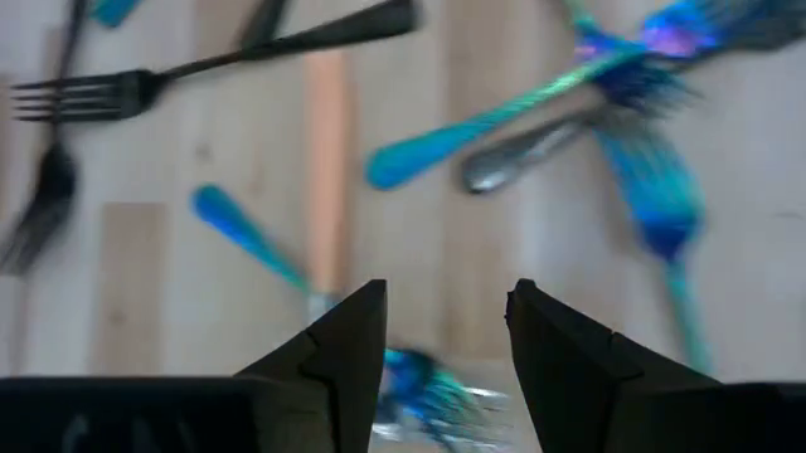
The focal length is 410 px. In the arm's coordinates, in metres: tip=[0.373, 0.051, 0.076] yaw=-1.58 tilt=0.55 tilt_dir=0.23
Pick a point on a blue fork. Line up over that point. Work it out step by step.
Blue fork: at (656, 181)
Spot straight below the gripper: (453, 298)
Error right in the picture ≈ 0.094 m
Error up in the picture ≈ 0.052 m
Picture right, in the arm's axes = (cos(yaw), sin(yaw)) = (cos(-1.58), sin(-1.58)) = (-0.009, -1.000)
Picture up, in the arm's axes = (-sin(yaw), cos(yaw)) = (1.000, -0.009)
Move = error right × picture right + error up × picture up = 0.094 × (-0.009, -1.000) + 0.052 × (1.000, -0.009) = (0.051, -0.094) m
Target = tip + move = (0.373, 0.051) + (0.051, -0.094) = (0.424, -0.043) m
Length of the move = √(0.051² + (-0.094)²) = 0.107 m
Lined up to begin with (within 0.02 m)? 0.107 ≥ 0.02, so no
